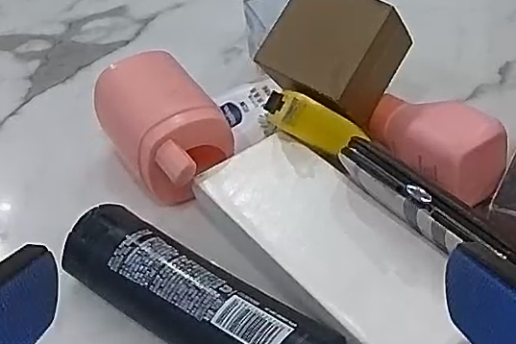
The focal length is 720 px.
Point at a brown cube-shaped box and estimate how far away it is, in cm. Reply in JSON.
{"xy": [334, 44], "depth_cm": 36.7}
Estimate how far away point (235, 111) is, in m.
0.421
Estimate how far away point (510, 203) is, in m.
0.322
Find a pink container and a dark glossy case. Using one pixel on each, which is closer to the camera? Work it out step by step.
Pink container: at (157, 121), depth ≈ 35.3 cm
Dark glossy case: at (430, 203), depth ≈ 28.6 cm
Compare the depths: 28.6 < 35.3
Closer: dark glossy case
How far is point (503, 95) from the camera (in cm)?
43.3
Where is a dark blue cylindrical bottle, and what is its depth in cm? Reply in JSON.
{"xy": [205, 308], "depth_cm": 27.9}
